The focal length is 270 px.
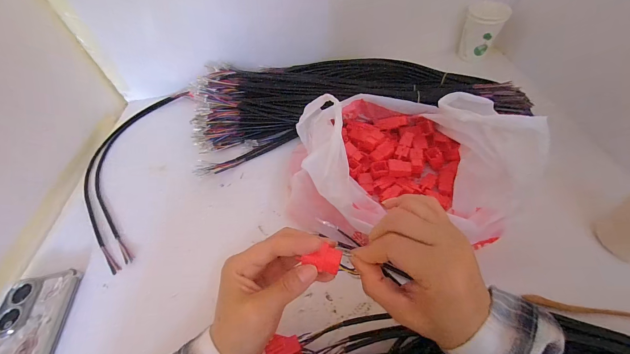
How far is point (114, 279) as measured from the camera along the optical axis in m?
0.333

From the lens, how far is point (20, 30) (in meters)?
0.394

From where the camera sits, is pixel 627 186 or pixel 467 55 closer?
pixel 627 186

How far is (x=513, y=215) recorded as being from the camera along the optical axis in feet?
0.956

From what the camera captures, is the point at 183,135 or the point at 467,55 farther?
the point at 467,55

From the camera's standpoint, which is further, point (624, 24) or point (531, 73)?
point (531, 73)

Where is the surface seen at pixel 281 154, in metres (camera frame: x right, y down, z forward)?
(-0.052, -0.035, 0.429)

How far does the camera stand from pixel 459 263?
0.177 metres

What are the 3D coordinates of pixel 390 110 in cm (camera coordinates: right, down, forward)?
(11.2, -9.9, 41.0)

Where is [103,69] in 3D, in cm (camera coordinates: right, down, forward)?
(-40.1, -20.4, 51.8)

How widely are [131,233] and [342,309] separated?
29.3cm

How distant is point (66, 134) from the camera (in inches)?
17.83

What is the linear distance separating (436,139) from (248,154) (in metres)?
0.289

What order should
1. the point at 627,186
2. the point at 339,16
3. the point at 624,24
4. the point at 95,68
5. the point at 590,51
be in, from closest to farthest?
the point at 627,186 → the point at 624,24 → the point at 590,51 → the point at 95,68 → the point at 339,16

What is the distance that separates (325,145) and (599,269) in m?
0.424

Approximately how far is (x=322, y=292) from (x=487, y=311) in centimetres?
16.8

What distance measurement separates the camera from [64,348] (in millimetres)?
288

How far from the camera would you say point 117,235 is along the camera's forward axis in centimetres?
36.9

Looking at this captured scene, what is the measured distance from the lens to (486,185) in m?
0.313

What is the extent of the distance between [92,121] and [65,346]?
382 mm

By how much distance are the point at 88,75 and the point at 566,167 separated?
2.751 feet

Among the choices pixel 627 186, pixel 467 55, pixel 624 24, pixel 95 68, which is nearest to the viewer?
pixel 627 186

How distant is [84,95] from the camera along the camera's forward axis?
0.491 metres
